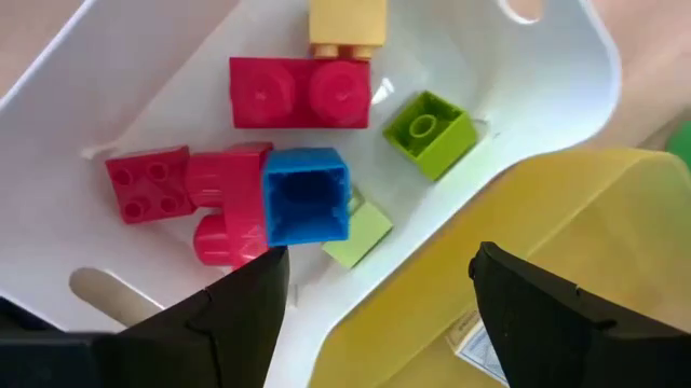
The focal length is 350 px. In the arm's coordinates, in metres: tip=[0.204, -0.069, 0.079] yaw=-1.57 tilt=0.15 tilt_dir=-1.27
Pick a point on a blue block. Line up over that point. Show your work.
Blue block: at (308, 196)
Where the gripper would land: (350, 195)
Offset right in the picture ≈ -0.021 m
Offset up in the picture ≈ 0.005 m
Picture right, in the arm's axes = (cos(yaw), sin(yaw)) = (cos(-1.57), sin(-1.57)) = (0.001, -1.000)
Picture up, in the arm's axes = (-sin(yaw), cos(yaw)) = (1.000, 0.001)
Move = offset right × picture right + offset up × picture up = -0.021 × (0.001, -1.000) + 0.005 × (1.000, 0.001) = (0.005, 0.021) m
Goal = tip + move = (0.204, -0.069) + (0.005, 0.021) = (0.209, -0.048) m
Distance to move = √(0.005² + 0.021²) = 0.022 m
Already lined up (within 0.02 m)? 0.022 ≥ 0.02, so no
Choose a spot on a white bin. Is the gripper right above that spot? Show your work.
White bin: at (563, 74)
Where the gripper would land: (350, 195)
Offset right in the picture ≈ 0.079 m
Offset up in the picture ≈ 0.056 m
Picture right, in the arm's axes = (cos(yaw), sin(yaw)) = (cos(-1.57), sin(-1.57)) = (0.001, -1.000)
Picture up, in the arm's axes = (-sin(yaw), cos(yaw)) = (1.000, 0.001)
Move = offset right × picture right + offset up × picture up = 0.079 × (0.001, -1.000) + 0.056 × (1.000, 0.001) = (0.056, -0.079) m
Goal = tip + move = (0.204, -0.069) + (0.056, -0.079) = (0.260, -0.148) m
Distance to move = √(0.056² + (-0.079)²) = 0.097 m
Lined up (within 0.02 m)? 0.097 ≥ 0.02, so no
